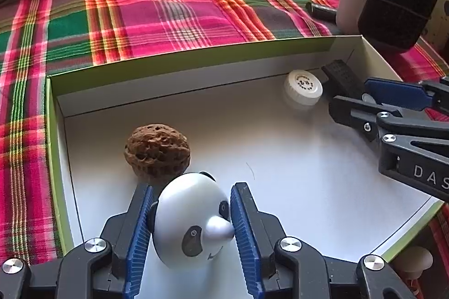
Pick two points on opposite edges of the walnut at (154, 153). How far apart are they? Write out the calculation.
True size ≈ 3.0 cm
Edge pixels: (126, 160), (188, 146)
Size in pixels = √((188 − 126)² + (160 − 146)²) = 64 px
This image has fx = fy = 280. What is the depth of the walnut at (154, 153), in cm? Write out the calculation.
Depth = focal length × true size ÷ size in pixels = 280 × 3.0 ÷ 64 = 13.1 cm
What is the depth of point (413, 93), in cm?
15.6
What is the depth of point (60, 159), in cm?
12.4
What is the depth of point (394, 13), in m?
0.22
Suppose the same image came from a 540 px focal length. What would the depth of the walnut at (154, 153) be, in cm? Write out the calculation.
Depth = focal length × true size ÷ size in pixels = 540 × 3.0 ÷ 64 = 25.3 cm
